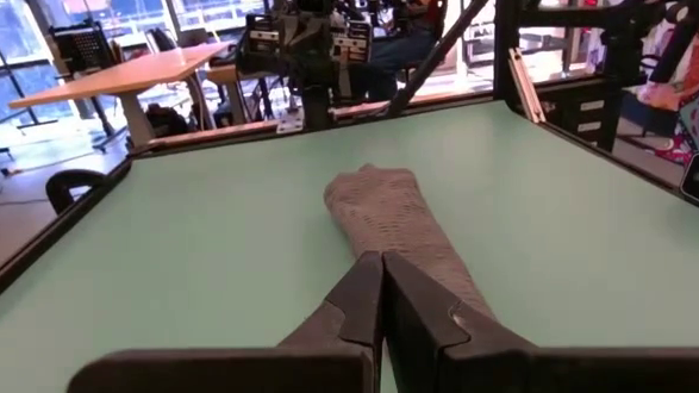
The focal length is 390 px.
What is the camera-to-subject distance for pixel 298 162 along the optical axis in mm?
645

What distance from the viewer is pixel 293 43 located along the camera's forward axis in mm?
550

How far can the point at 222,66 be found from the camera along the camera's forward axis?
214.1 centimetres

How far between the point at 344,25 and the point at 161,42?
3.522 metres

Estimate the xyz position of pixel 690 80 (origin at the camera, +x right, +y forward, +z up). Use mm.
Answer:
(2270, 2594, 774)

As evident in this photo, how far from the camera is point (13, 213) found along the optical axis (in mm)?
2780

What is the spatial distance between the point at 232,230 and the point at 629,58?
823 millimetres

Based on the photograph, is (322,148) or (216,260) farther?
(322,148)

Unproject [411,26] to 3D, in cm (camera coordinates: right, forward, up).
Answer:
(35.2, 221.7, 96.8)

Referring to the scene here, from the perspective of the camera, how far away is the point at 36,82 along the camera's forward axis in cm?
373.7

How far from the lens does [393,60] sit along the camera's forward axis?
209.8cm

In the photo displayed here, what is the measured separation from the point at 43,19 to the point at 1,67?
62.4cm

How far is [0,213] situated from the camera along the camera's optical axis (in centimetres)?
281.0

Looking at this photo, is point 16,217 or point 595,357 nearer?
point 595,357

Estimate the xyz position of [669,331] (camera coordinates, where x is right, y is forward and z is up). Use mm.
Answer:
(224, 268, -95)

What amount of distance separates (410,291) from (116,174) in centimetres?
72.7

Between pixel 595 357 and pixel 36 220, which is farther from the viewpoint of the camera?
pixel 36 220

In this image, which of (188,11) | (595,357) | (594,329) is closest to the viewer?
(595,357)

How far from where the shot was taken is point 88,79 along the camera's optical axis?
2227mm

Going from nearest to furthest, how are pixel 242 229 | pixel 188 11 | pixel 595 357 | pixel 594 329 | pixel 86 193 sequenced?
1. pixel 595 357
2. pixel 594 329
3. pixel 242 229
4. pixel 86 193
5. pixel 188 11

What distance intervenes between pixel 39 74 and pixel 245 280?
4638 millimetres

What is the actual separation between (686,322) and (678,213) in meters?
0.159

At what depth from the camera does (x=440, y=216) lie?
0.441 meters
